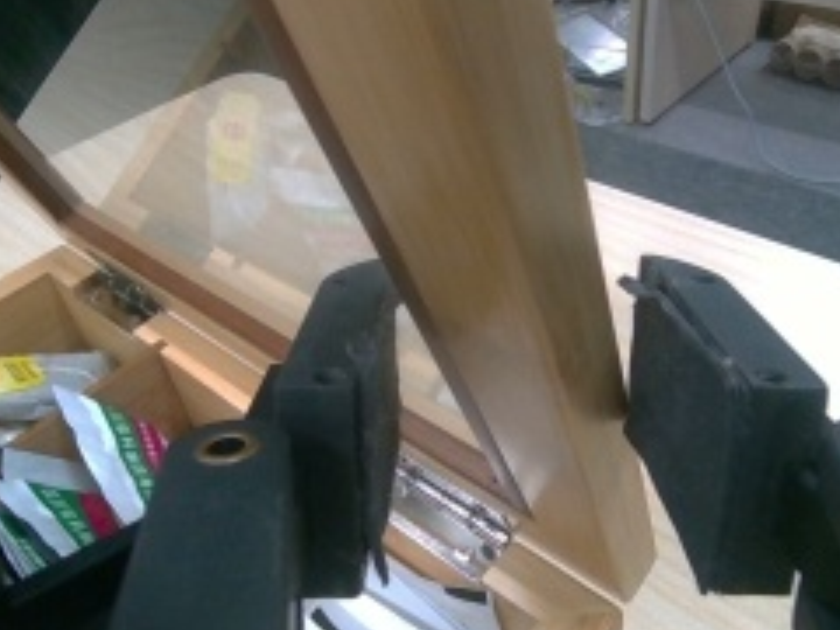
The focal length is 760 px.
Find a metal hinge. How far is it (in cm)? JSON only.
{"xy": [446, 519], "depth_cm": 17.2}
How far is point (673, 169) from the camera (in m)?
1.566
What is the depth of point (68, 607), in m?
0.061
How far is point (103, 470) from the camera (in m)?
0.194
